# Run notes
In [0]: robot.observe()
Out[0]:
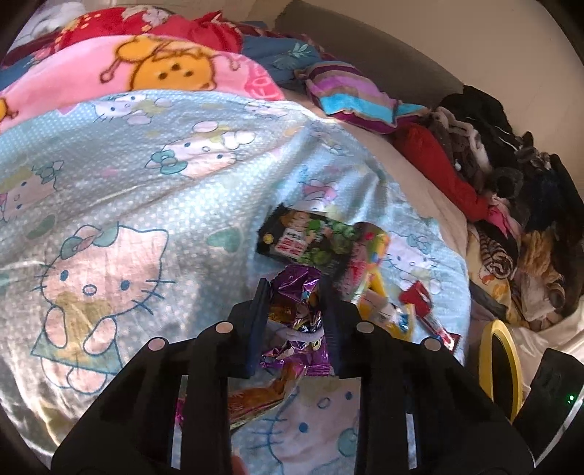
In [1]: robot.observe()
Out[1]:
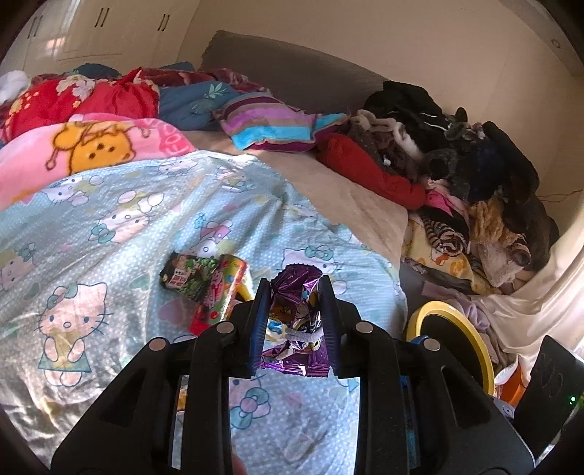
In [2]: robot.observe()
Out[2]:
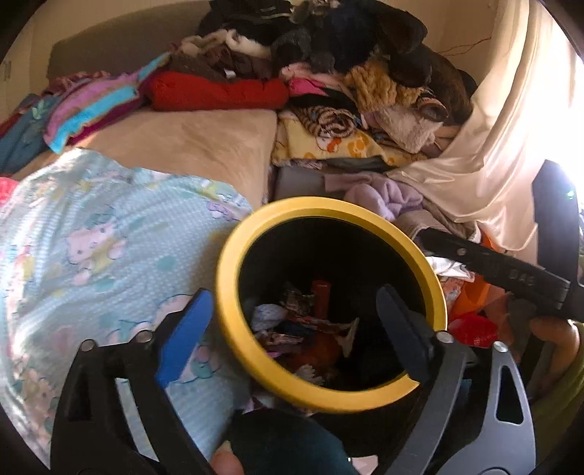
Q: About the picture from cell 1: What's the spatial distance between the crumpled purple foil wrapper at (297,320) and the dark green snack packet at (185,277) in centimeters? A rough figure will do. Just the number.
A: 16
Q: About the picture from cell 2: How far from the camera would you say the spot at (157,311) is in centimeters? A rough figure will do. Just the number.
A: 18
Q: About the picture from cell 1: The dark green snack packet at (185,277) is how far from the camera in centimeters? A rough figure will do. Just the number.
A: 22
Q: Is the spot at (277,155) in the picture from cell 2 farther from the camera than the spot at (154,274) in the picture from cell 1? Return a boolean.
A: True
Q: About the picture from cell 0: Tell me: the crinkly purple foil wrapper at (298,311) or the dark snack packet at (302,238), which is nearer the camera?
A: crinkly purple foil wrapper
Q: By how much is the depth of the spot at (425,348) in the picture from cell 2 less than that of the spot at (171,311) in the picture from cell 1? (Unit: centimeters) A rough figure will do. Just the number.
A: 14
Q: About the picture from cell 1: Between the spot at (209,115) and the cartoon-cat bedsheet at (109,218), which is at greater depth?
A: spot at (209,115)
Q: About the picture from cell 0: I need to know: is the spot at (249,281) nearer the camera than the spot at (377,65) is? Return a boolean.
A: True
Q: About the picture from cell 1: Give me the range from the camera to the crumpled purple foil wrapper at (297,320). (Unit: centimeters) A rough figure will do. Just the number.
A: 11
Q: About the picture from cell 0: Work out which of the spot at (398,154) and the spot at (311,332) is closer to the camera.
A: spot at (311,332)
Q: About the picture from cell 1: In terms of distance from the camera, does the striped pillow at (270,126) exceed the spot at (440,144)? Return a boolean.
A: False
